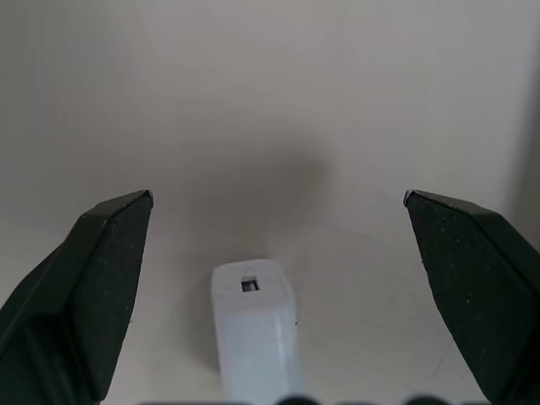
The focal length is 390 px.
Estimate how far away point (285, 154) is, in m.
0.130
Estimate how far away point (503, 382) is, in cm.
6.6
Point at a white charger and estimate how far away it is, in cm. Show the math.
Position in the image: (258, 331)
Edge pixels: (216, 338), (296, 329)
Size in the image = sqrt((296 - 216)^2 + (338 - 329)^2) = 81 px
True size: about 2.3 cm
Depth = focal length * true size / size in the image = 390 * 2.3 / 81 = 11.1 cm
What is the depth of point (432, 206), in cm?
8.9
